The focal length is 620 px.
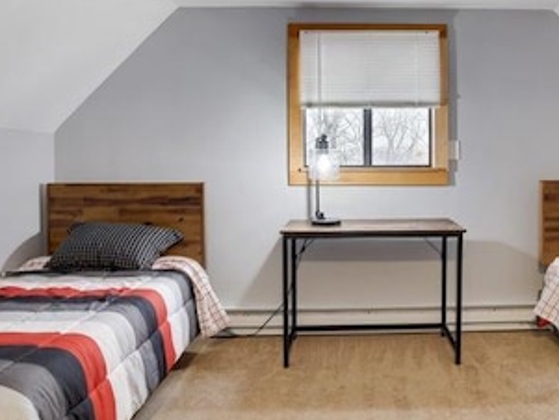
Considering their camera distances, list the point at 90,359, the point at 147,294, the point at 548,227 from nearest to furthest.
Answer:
the point at 90,359 < the point at 147,294 < the point at 548,227

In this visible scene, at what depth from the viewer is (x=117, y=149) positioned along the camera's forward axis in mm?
4248

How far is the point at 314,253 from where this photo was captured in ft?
13.7

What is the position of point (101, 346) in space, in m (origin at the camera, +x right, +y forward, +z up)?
(-0.67, 2.53, -0.52)

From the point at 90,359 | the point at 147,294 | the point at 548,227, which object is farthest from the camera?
the point at 548,227

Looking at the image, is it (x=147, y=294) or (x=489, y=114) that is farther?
(x=489, y=114)

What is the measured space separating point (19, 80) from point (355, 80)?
1.96m

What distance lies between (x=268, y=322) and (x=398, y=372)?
111cm

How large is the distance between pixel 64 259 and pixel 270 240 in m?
1.24

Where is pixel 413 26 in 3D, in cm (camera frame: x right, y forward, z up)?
(89, 395, 122)

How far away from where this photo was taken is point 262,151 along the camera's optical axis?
13.6 ft

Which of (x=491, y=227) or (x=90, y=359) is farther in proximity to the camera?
(x=491, y=227)

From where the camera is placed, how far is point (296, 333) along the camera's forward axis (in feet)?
13.5

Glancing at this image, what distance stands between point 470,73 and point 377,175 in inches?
36.8

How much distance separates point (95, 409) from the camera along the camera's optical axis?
7.72 ft

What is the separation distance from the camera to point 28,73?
3532 mm

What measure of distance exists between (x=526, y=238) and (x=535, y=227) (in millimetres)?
99

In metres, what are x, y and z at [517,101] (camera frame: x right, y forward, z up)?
(1.61, 3.98, 0.74)

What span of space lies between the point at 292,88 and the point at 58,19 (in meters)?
1.44

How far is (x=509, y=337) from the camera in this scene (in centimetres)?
391

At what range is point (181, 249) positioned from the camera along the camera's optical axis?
13.6 ft

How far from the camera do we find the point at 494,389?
3066 millimetres
